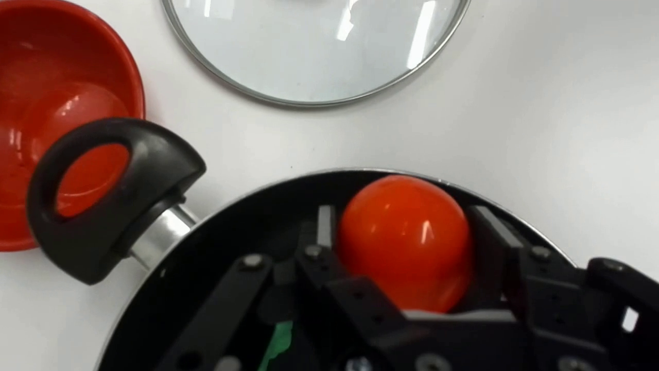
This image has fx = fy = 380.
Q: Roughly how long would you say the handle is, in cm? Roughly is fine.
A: 8
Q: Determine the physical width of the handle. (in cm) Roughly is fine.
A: 6
